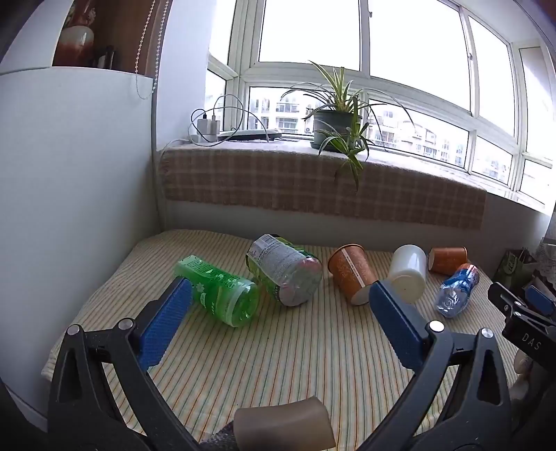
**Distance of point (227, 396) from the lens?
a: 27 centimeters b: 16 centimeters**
b

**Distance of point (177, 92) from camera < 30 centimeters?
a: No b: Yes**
a

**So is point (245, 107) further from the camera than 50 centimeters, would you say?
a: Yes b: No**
a

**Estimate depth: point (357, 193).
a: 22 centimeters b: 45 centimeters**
b

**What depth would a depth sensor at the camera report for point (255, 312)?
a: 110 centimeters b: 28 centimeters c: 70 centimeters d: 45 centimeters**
b

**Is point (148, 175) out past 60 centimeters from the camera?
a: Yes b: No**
b

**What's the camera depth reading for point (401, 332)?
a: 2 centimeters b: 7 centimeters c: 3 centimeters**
b

